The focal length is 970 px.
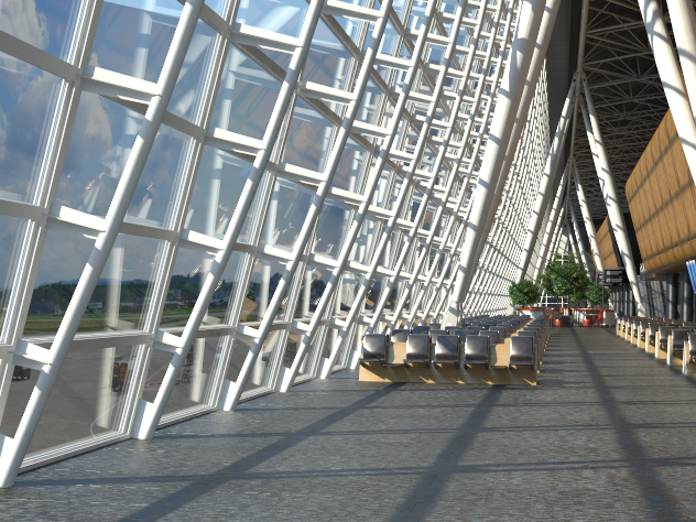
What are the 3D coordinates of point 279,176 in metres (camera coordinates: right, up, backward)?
(-0.91, 1.11, -13.03)

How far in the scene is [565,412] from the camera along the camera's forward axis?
13.0 metres

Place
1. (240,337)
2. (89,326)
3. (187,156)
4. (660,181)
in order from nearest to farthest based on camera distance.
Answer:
(89,326) < (187,156) < (240,337) < (660,181)

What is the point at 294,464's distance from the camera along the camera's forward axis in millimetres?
8824

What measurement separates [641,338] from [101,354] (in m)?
24.9

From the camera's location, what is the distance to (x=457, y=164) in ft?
76.5

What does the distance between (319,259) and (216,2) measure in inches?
245

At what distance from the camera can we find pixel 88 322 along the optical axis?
9070 millimetres

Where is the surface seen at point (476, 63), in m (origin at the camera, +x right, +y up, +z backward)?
(3.77, 5.78, -28.62)

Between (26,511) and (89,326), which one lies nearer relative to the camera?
(26,511)

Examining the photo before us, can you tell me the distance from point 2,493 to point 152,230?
316 cm

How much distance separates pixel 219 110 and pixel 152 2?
2194 millimetres

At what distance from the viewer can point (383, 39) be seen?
1717 cm

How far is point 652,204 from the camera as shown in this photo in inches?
1642

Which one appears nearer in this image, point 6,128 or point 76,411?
point 6,128

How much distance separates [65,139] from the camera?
7.77 meters

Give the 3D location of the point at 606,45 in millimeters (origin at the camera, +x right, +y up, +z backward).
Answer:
(15244, 12674, -57359)

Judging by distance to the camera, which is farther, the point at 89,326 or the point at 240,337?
the point at 240,337

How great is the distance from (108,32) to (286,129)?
4983mm

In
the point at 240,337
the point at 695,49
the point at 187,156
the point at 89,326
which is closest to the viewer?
the point at 89,326

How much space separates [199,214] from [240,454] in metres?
2.97

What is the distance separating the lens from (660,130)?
114ft

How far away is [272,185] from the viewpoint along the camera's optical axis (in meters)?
13.0
